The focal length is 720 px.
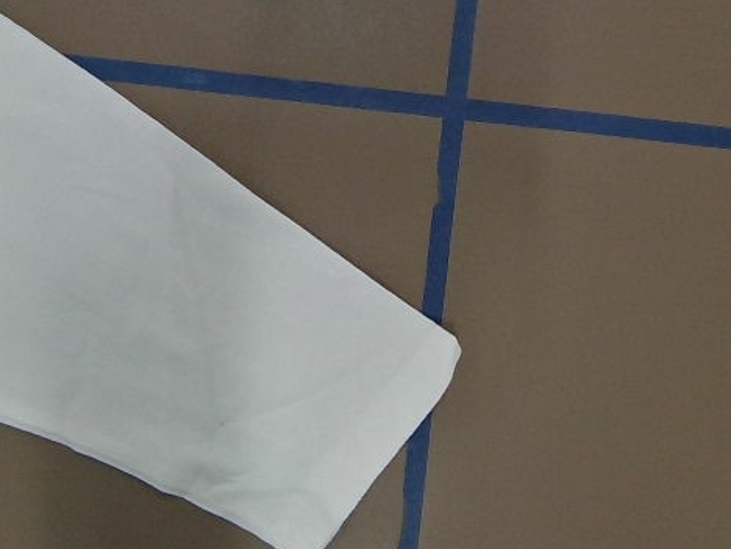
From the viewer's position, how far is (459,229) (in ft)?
1.107

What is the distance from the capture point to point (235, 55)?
0.326 metres

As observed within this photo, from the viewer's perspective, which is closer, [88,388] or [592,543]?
[88,388]

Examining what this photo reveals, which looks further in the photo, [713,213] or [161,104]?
[713,213]

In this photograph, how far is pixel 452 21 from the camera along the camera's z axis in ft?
1.093

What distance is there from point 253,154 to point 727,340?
23.9 centimetres

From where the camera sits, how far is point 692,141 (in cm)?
34.5

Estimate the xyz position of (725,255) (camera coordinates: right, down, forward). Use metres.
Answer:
(0.169, -0.009, 0.348)

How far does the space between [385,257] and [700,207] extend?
15.0 cm

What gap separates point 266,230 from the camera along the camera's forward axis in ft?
1.079

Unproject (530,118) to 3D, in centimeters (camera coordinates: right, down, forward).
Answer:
(7.6, -7.2, 33.8)

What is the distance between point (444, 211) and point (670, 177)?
107 millimetres

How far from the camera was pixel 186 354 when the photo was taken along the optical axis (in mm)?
329

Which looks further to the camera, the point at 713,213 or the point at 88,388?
the point at 713,213

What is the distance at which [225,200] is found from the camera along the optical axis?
0.327 m

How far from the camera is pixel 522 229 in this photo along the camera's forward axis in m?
0.340

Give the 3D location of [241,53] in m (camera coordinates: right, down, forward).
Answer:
(-0.057, -0.101, 0.326)

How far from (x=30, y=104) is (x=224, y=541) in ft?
0.720

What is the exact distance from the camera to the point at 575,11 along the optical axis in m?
0.338

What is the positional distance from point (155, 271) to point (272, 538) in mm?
135

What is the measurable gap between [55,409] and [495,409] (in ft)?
0.667
